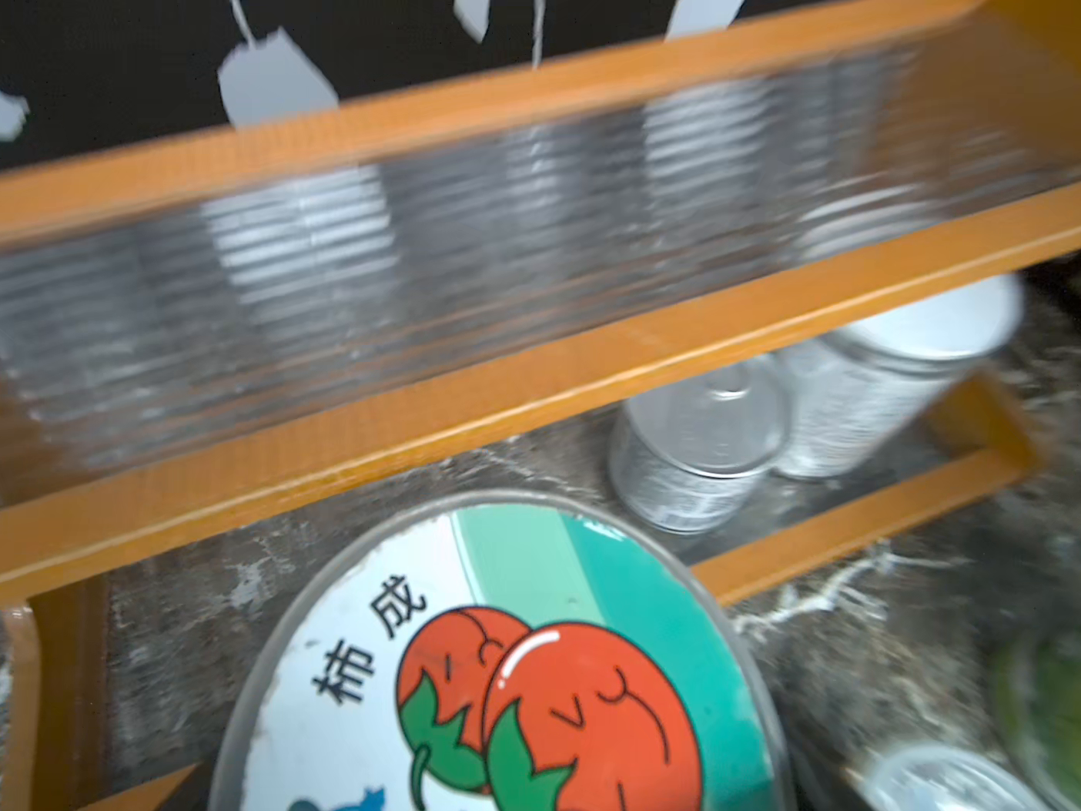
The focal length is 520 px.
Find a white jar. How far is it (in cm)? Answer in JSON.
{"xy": [862, 377], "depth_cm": 20.6}
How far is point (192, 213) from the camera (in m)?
0.17
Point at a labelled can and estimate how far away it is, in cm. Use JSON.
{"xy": [703, 431], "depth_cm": 22.4}
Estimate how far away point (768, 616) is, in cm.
26.3
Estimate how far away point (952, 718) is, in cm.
24.0
